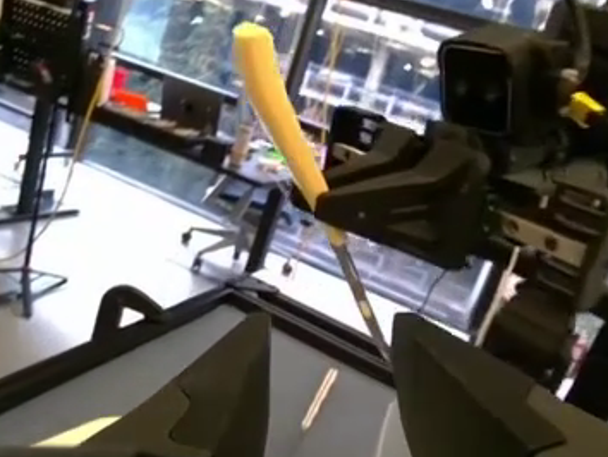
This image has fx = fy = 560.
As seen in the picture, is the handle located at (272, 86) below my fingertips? no
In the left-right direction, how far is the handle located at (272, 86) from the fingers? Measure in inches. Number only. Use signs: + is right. -0.5
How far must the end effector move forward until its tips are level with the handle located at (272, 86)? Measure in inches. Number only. 4.8
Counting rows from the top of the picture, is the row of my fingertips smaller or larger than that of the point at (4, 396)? smaller
